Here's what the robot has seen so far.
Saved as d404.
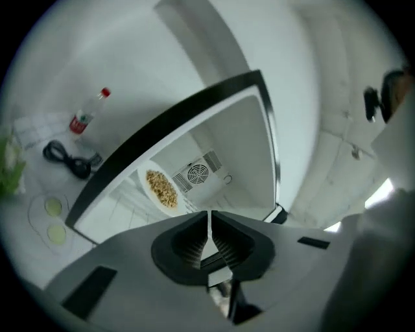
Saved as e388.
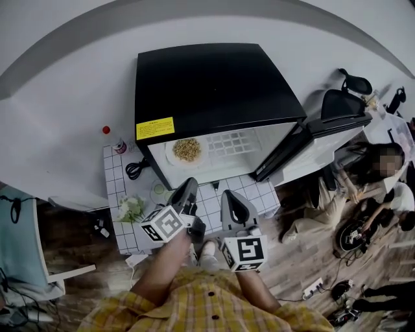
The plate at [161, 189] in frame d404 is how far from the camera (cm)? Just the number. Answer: 17.7
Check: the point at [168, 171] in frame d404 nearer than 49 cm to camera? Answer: yes
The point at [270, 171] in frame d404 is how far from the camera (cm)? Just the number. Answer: 20.1
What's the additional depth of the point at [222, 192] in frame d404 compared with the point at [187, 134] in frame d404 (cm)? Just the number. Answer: 14.7
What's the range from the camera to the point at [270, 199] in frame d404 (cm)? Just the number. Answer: 27.4
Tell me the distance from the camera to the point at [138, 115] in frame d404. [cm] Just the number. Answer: 32.1
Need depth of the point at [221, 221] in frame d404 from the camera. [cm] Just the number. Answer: 8.7
